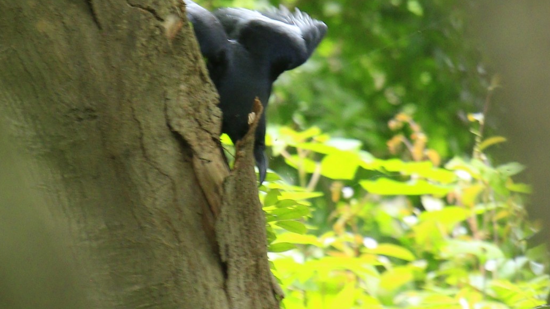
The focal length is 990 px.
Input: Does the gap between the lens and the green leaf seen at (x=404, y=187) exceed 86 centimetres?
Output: yes
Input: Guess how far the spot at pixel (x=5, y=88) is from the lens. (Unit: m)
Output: About 0.916 metres from the camera.
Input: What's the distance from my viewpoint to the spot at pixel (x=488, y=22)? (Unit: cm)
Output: Roughly 68.1 centimetres from the viewpoint.
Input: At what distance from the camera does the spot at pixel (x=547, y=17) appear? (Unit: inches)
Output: Its depth is about 26.5 inches.
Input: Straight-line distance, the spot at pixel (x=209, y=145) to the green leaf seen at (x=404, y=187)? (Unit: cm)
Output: Roughly 60.2 centimetres in a straight line.
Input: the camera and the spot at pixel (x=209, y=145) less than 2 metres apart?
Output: yes
